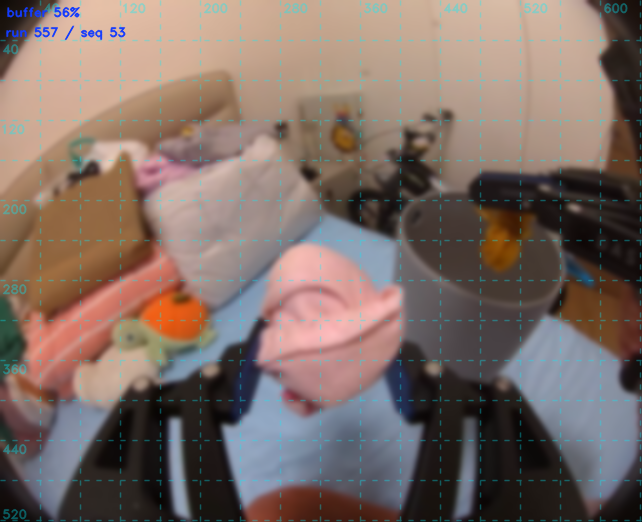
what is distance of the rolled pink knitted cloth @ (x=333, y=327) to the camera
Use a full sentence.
The image puts the rolled pink knitted cloth @ (x=333, y=327) at a depth of 0.077 meters.
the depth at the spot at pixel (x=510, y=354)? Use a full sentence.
Along the camera's viewing axis, the spot at pixel (x=510, y=354) is 0.206 meters out.
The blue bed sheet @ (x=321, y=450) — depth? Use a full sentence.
The camera depth at the blue bed sheet @ (x=321, y=450) is 0.314 meters.
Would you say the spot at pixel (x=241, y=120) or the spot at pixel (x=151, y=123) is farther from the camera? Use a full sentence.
Between the spot at pixel (x=241, y=120) and the spot at pixel (x=151, y=123), the object deeper in the scene is the spot at pixel (x=241, y=120).
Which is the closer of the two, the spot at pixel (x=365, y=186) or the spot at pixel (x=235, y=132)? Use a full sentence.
Weighing the spot at pixel (x=365, y=186) against the spot at pixel (x=235, y=132) for camera distance, the nearer is the spot at pixel (x=235, y=132).
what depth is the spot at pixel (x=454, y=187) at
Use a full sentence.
The spot at pixel (x=454, y=187) lies at roughly 1.000 meters from the camera.
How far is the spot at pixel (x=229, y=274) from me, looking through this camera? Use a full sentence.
The image puts the spot at pixel (x=229, y=274) at a depth of 0.563 meters.
